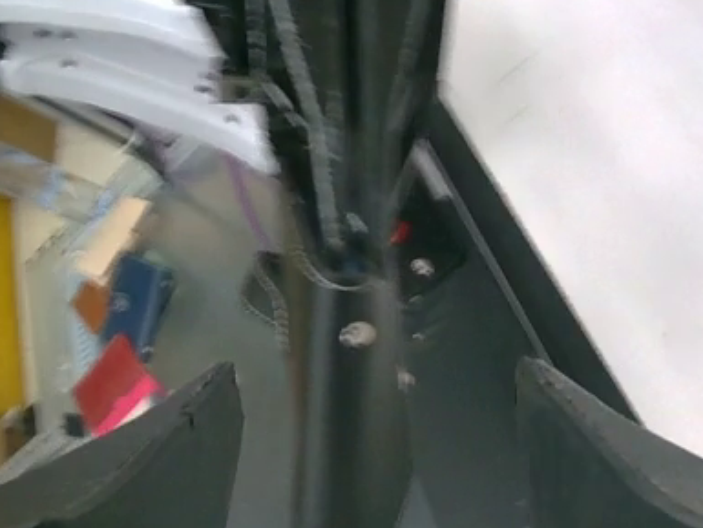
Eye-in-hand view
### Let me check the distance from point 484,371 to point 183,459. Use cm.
Roughly 44.4 centimetres.

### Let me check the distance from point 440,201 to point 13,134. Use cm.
Roughly 242.4 centimetres.

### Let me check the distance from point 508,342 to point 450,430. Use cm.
Roughly 7.9 centimetres.

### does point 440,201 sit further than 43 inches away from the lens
no

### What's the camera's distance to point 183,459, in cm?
It's 10.4 centimetres away.

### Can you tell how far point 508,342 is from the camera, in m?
0.522 metres.

